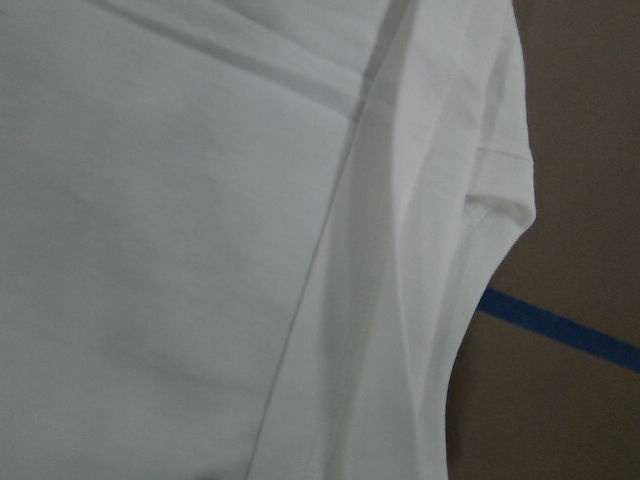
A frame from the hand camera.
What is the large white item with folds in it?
a piece of fabric, likely a shirt

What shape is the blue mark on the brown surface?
It is a long, straight, narrow strip.

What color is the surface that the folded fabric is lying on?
brown

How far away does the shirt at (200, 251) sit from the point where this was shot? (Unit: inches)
5.7 inches

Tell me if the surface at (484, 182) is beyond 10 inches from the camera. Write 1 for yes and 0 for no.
0

